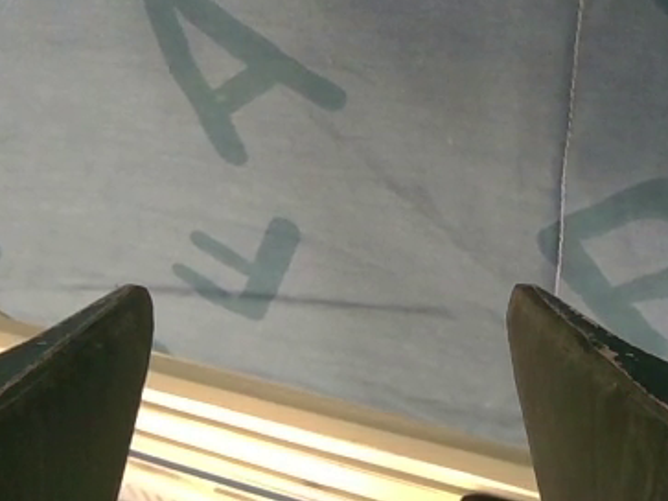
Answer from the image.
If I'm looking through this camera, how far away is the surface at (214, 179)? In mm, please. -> 217 millimetres from the camera.
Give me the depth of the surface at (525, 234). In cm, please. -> 18.5 centimetres.
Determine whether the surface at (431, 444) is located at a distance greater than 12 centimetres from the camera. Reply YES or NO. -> YES
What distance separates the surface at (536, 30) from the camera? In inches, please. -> 5.7 inches or so.
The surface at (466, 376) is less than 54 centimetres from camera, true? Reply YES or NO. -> YES
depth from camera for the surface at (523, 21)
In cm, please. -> It's about 14.5 centimetres away.
